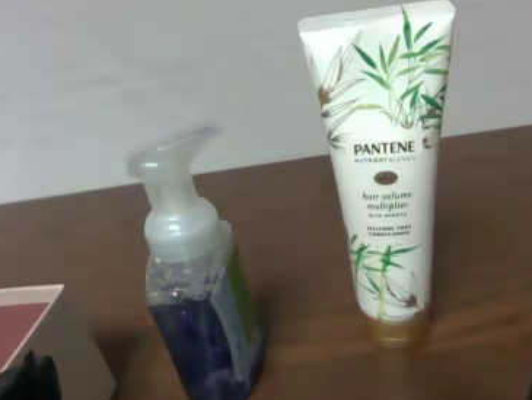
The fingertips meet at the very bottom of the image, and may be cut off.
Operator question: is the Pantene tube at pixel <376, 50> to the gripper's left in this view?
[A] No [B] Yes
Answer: [A] No
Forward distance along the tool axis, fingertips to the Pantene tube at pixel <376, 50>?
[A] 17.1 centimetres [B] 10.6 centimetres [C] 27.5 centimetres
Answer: [A] 17.1 centimetres
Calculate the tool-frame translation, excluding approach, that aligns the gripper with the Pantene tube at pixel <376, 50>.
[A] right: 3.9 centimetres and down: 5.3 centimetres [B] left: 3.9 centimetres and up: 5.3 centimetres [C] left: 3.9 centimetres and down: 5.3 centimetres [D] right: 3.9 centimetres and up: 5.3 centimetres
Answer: [D] right: 3.9 centimetres and up: 5.3 centimetres
